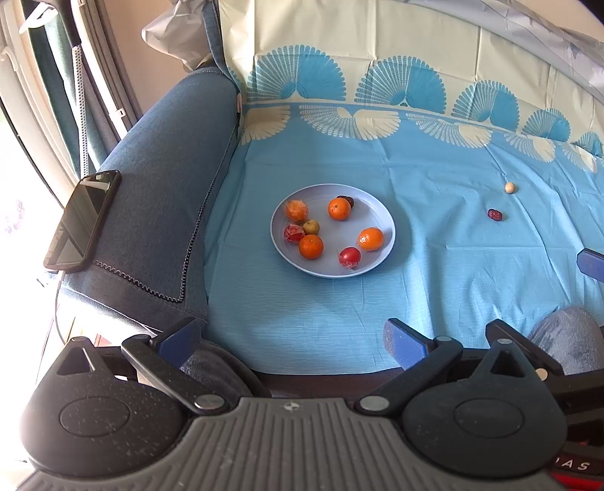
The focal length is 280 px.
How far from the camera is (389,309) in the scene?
1.222ft

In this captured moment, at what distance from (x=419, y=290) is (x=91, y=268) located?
425 mm

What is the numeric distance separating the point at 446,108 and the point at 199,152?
27.25 inches

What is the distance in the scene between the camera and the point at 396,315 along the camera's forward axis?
367 mm

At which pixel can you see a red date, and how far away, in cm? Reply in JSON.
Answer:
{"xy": [495, 214], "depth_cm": 44.5}

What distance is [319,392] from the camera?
32.2 centimetres

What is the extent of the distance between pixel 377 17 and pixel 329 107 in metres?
0.297

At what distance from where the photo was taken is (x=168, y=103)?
496mm

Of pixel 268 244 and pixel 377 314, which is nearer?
pixel 377 314

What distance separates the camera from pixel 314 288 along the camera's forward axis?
1.305 feet

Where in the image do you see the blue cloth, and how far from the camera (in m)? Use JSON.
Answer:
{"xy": [434, 264], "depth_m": 0.402}

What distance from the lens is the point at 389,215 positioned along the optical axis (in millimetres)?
444

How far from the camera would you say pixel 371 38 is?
1.809 feet

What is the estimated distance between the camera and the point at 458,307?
35.9 centimetres

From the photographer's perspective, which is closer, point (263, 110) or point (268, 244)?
point (268, 244)

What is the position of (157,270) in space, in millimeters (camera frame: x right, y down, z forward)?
(-165, 22, 313)

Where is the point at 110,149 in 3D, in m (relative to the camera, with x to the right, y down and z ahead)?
(-0.636, -0.356, 0.777)

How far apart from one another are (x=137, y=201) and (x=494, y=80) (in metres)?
0.952

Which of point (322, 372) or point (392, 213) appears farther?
point (392, 213)
